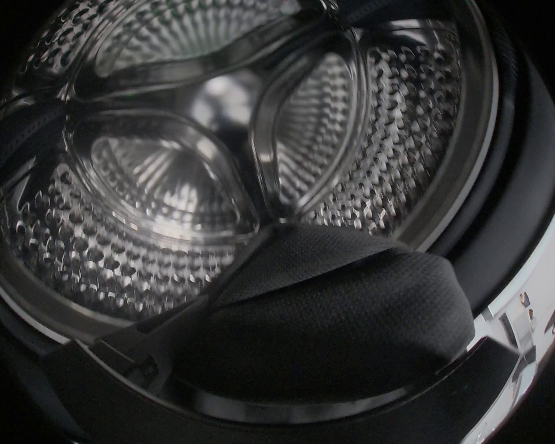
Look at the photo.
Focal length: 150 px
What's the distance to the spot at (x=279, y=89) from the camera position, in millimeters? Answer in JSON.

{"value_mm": 160}

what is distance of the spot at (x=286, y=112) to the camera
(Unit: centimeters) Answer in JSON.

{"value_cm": 19.0}

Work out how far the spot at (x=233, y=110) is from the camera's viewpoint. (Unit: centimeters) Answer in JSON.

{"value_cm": 15.2}

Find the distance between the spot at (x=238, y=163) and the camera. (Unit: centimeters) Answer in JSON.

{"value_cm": 20.7}

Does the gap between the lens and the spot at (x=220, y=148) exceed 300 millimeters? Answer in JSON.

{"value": false}

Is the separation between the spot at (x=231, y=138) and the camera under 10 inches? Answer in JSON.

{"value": true}

